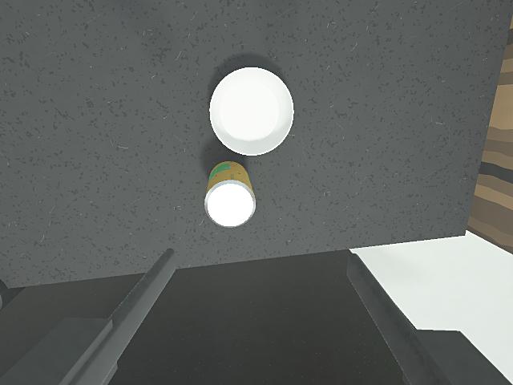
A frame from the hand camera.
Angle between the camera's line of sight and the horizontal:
70 degrees
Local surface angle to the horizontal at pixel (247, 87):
0 degrees
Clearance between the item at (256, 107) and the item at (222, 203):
23mm
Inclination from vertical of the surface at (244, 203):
90 degrees
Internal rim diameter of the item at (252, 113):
116mm
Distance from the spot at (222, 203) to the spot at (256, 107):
172mm
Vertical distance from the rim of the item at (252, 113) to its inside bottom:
44mm
